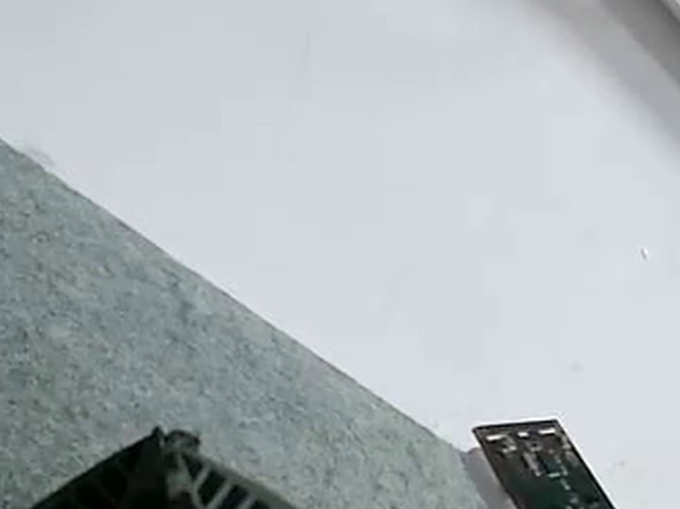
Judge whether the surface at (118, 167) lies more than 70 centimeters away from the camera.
No.
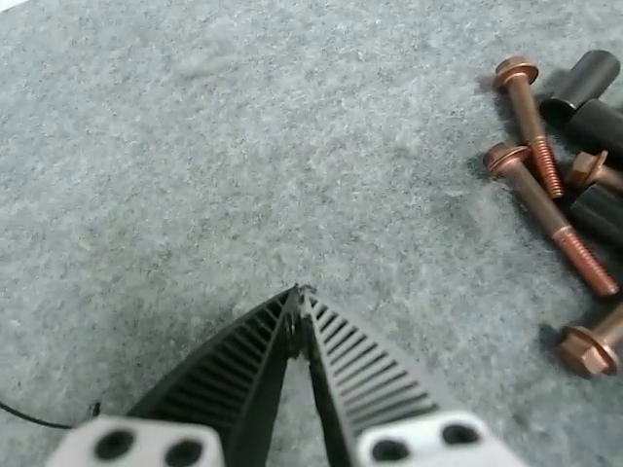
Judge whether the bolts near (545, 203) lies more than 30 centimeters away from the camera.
No.
